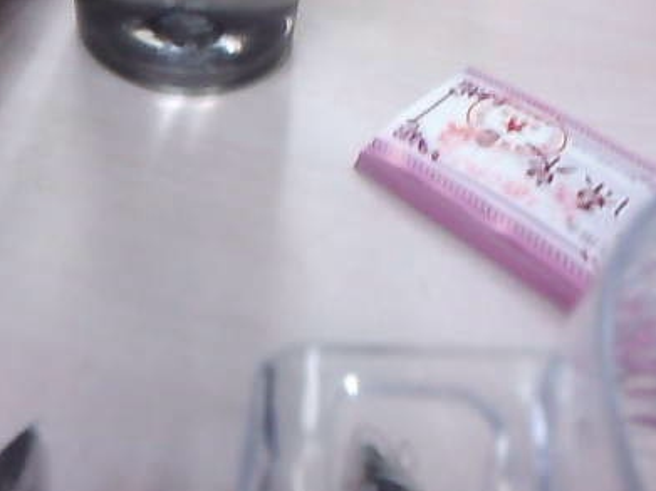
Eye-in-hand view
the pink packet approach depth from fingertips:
0.118 m.
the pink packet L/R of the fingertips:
Right.
